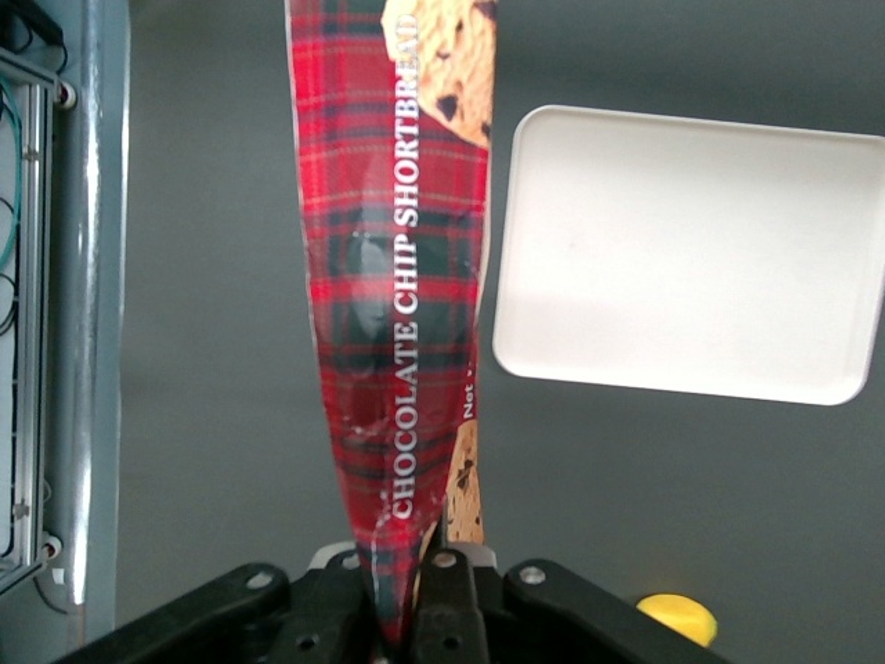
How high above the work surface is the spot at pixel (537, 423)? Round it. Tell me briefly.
It's 0 inches up.
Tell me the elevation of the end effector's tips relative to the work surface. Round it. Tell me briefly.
The tips are 16 inches up.
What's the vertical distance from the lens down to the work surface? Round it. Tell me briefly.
It's 22 inches up.
